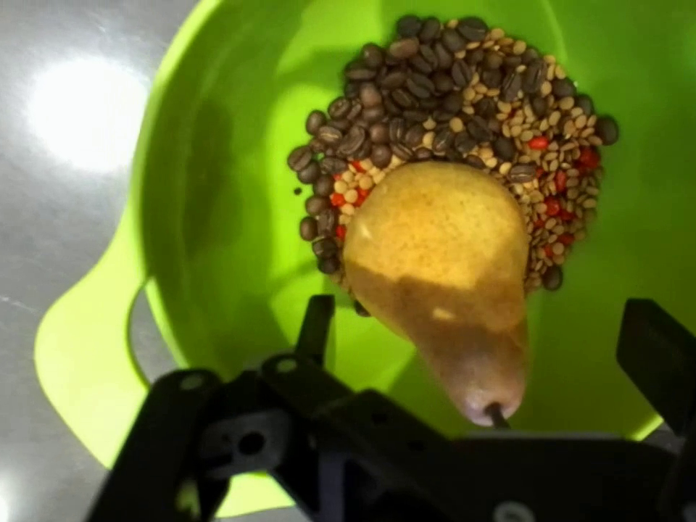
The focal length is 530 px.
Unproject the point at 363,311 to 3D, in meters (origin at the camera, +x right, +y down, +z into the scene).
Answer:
(0.007, 0.022, 0.229)

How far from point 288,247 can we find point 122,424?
91 mm

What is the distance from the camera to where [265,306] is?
0.690 ft

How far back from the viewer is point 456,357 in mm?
172

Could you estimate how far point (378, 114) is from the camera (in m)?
0.204

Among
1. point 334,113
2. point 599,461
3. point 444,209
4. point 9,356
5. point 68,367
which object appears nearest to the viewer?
point 599,461

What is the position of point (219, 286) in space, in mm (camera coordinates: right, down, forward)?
(-45, 9, 189)

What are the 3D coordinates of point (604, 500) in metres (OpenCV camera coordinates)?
(0.039, 0.037, 0.079)

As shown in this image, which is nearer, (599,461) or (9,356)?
(599,461)

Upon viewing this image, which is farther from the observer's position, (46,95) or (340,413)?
(46,95)

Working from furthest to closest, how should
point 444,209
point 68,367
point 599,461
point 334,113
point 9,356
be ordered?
point 9,356, point 334,113, point 444,209, point 68,367, point 599,461

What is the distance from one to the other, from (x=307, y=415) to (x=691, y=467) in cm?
6.3

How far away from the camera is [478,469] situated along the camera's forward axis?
7.6cm

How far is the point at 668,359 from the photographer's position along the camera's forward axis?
13.0 cm

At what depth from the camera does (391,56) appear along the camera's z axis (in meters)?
0.198

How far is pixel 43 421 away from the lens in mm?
248

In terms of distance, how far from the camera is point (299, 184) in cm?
21.8

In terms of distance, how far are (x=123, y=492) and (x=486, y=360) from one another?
0.387ft

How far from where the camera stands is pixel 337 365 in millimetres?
218

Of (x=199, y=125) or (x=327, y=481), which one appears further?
(x=199, y=125)

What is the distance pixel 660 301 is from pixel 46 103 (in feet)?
0.806

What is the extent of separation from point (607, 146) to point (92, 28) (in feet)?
0.666

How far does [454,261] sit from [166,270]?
3.54 inches
